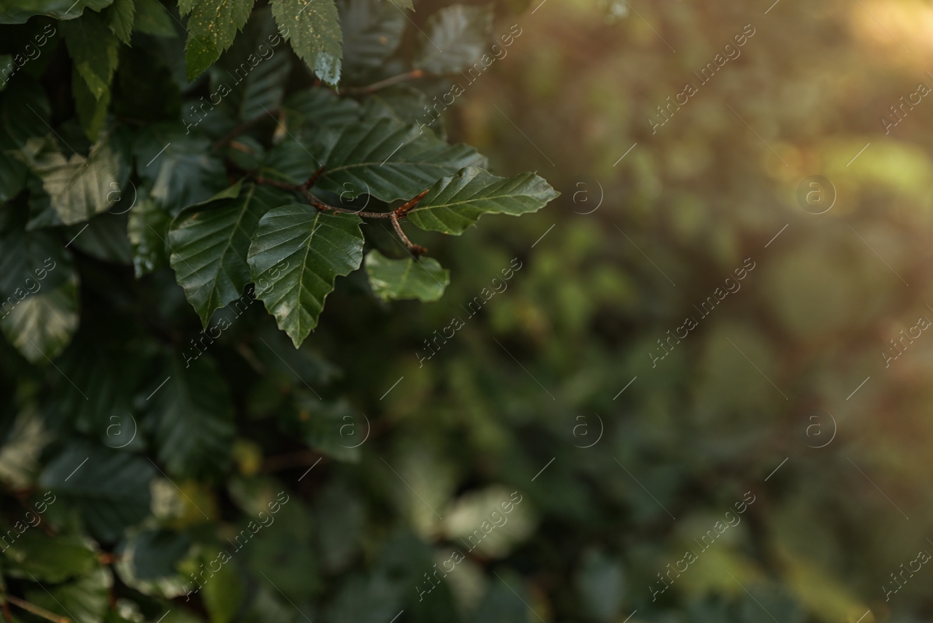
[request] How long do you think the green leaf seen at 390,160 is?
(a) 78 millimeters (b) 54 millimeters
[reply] a
